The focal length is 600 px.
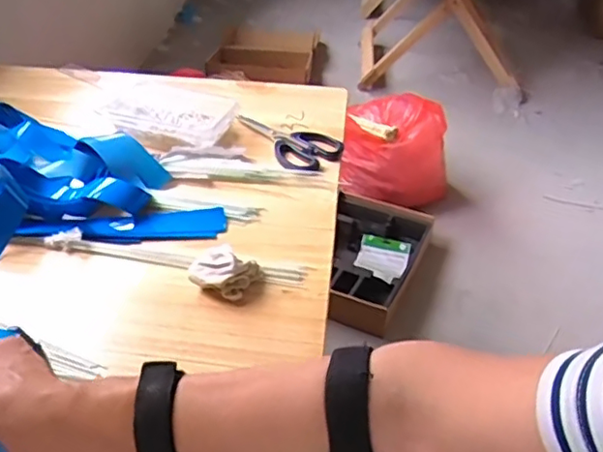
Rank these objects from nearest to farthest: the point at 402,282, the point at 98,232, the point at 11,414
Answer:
the point at 11,414 → the point at 98,232 → the point at 402,282

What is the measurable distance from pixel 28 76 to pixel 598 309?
1331 mm

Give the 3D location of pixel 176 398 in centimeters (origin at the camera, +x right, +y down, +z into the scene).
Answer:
(-7.1, 9.8, 34.0)

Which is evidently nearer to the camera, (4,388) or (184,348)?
(4,388)

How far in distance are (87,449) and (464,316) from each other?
1.094 m

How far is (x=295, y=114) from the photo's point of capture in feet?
3.168

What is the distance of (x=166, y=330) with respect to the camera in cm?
61.2

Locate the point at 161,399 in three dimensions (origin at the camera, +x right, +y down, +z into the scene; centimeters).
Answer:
(-7.9, 9.7, 33.7)

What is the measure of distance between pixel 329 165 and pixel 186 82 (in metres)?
0.326

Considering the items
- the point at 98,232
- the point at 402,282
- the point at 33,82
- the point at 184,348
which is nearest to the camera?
the point at 184,348

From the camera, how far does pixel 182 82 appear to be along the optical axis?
1.008 metres

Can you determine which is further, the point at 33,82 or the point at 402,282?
the point at 402,282

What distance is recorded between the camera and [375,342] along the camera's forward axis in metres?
1.279

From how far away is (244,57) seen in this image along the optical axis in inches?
85.10

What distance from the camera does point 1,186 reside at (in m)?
0.706

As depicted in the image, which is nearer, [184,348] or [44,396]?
[44,396]

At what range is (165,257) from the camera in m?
0.699

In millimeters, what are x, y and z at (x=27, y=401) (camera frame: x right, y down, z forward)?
(-161, 103, 350)

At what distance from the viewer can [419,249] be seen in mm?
1404

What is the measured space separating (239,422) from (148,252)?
0.425m

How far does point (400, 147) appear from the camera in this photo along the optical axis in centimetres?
142.1

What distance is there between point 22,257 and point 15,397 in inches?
15.26

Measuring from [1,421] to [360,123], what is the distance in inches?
48.92
